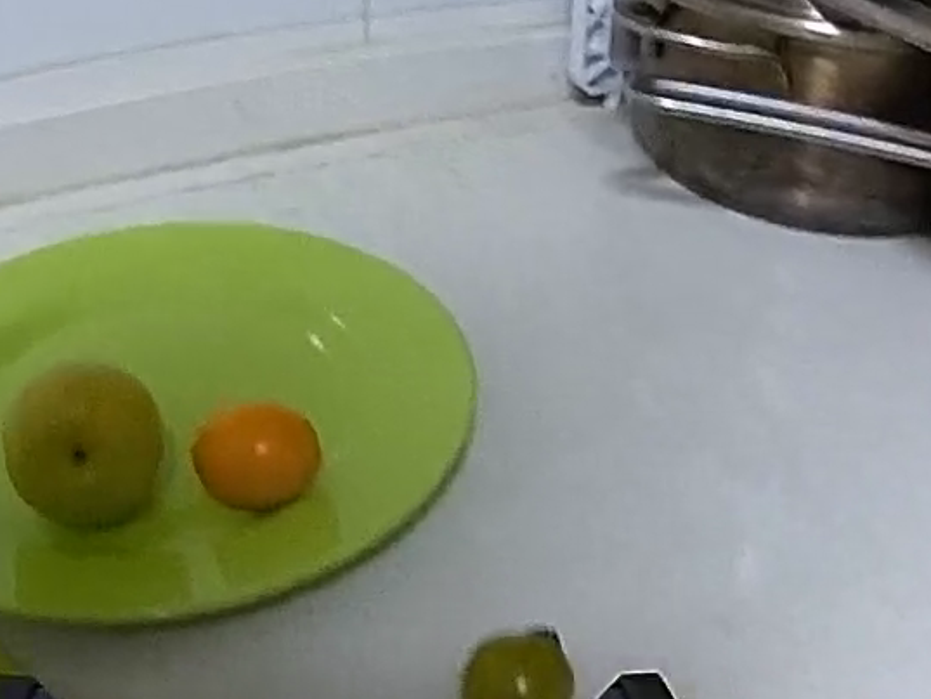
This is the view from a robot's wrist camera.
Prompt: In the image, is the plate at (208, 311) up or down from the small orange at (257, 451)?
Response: up

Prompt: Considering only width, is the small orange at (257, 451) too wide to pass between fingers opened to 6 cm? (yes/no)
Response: no

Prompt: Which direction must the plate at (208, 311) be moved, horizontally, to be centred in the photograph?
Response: right

